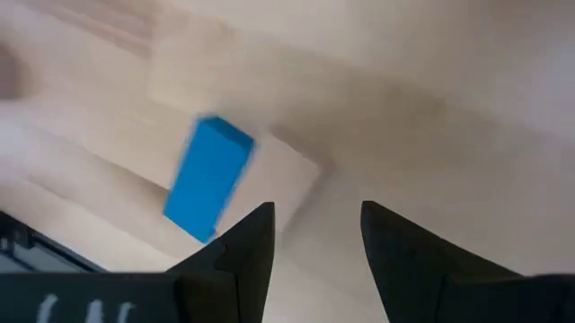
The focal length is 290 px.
Question: How wide is the blue block near 220,146 from the gripper's point of view?
Answer: 30 millimeters

Question: Along the viewing direction, how far away is the blue block near 220,146?
Answer: 135 millimeters

